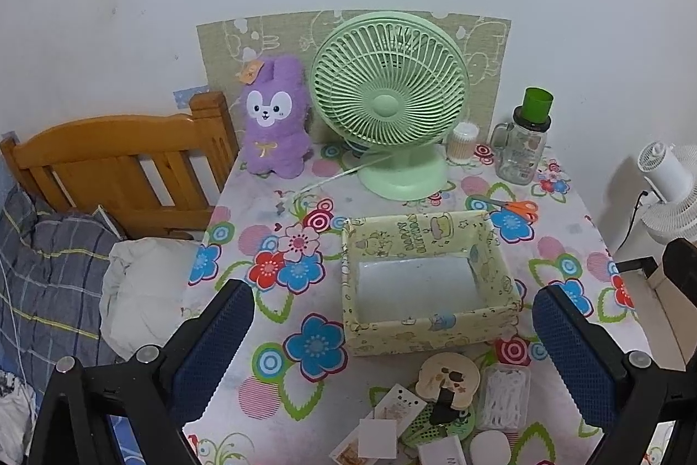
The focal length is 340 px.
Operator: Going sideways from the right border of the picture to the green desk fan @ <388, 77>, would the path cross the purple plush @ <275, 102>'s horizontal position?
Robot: No.
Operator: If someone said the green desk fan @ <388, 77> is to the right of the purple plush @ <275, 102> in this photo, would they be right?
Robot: Yes.
